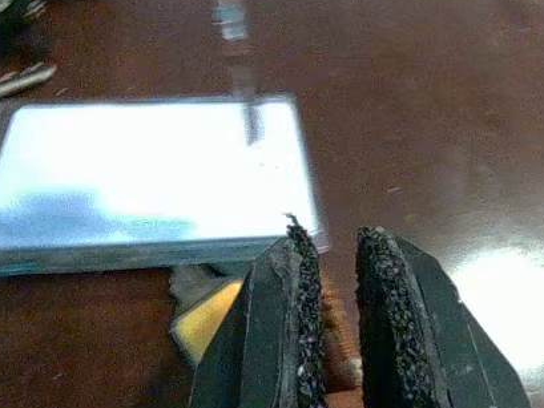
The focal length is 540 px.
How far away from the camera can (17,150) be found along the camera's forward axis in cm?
15.0

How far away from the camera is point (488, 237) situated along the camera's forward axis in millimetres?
146

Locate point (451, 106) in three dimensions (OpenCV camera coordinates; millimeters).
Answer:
(57, -30, 168)

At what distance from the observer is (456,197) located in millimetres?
151

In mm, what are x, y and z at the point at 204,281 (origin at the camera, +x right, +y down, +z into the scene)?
(-17, 19, 136)

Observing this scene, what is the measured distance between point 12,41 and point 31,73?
0.019 meters

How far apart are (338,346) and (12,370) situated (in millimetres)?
73

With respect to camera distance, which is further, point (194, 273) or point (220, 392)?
point (194, 273)

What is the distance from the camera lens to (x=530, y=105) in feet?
0.558

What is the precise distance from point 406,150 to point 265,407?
106 millimetres

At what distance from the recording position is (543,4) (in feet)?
0.643

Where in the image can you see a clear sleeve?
(140, 174)

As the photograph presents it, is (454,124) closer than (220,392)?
No

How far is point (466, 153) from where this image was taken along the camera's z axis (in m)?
0.159

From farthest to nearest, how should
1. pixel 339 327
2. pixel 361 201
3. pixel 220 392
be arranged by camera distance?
pixel 361 201 > pixel 339 327 > pixel 220 392

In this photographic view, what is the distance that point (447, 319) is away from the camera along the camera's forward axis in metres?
0.079

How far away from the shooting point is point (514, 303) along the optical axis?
0.136 meters
